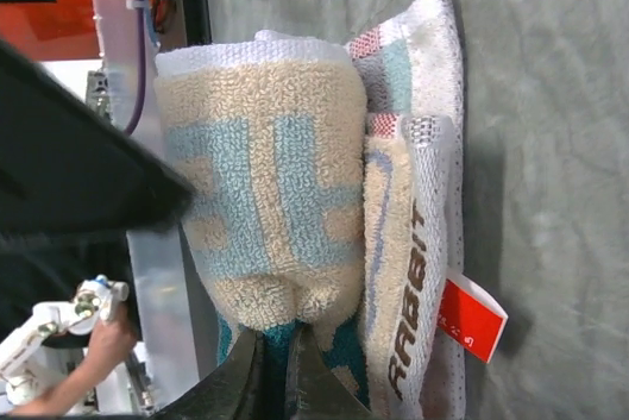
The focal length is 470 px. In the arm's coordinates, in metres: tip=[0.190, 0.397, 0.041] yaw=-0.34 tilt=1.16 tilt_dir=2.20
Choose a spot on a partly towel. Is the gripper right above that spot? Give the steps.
Partly towel: at (263, 117)
Going straight down, the gripper lands at: (363, 314)
Gap right in the image ≈ 0.015 m (measured in the arm's xy plane; from this camera angle, the point appears left of the landing spot)
Gap up in the image ≈ 0.065 m
Image right, in the arm's axes = (cos(yaw), sin(yaw)) = (cos(-0.34), sin(-0.34)) = (0.943, -0.333)
Image up, in the arm's axes = (-sin(yaw), cos(yaw)) = (0.333, 0.943)
Move = gap right · image right + gap up · image up = 0.015 · (0.943, -0.333) + 0.065 · (0.333, 0.943) = (0.036, 0.056) m
New position = tip + move = (0.190, 0.397) + (0.036, 0.056) = (0.226, 0.453) m
Length of the move = √(0.036² + 0.056²) = 0.067 m
Lined up (within 0.02 m)? 0.067 ≥ 0.02, so no
